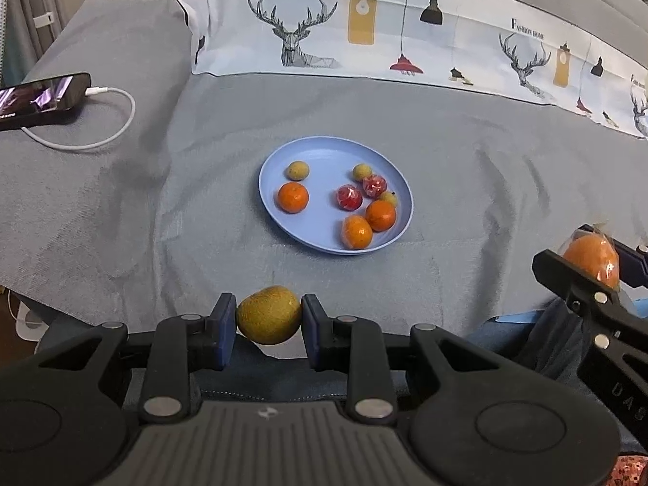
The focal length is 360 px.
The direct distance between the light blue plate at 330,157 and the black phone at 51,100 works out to 0.365m.
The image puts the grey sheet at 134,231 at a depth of 0.340m.
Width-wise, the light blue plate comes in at 0.199m.
